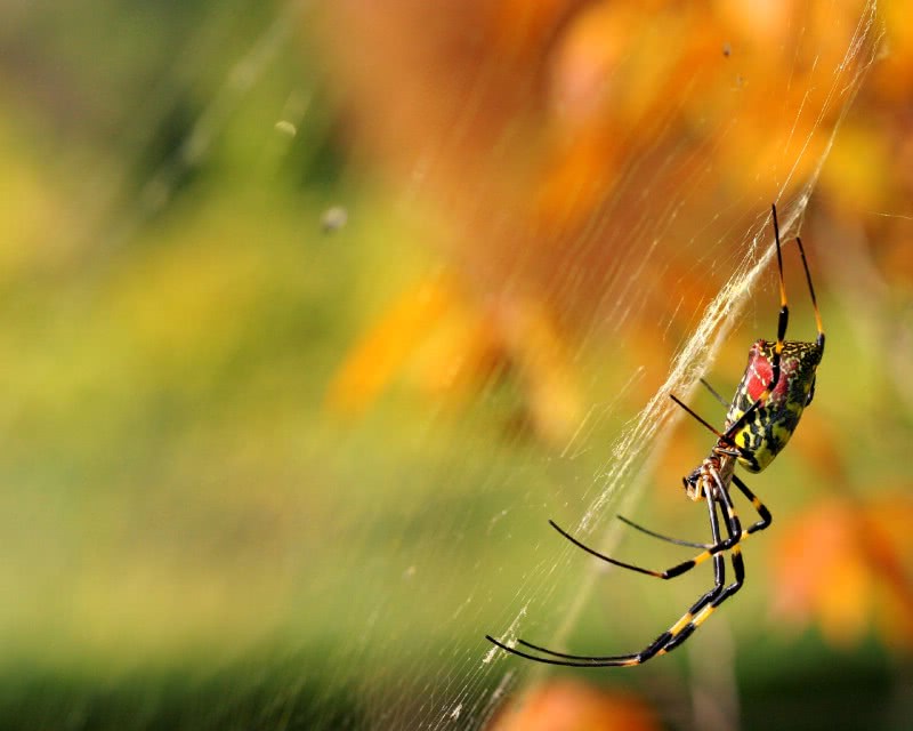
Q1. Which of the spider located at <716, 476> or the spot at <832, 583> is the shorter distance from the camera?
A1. the spider located at <716, 476>

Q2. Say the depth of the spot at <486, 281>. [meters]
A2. approximately 0.279m

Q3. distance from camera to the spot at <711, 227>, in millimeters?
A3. approximately 234mm

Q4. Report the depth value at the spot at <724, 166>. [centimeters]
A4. approximately 24.7cm

